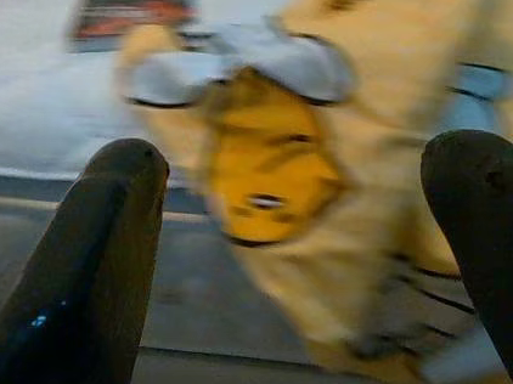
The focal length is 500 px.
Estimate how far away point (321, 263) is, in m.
0.361
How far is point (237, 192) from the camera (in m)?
0.404
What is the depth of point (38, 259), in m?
0.062
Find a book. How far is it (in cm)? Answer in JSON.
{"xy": [116, 5], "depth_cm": 62.3}
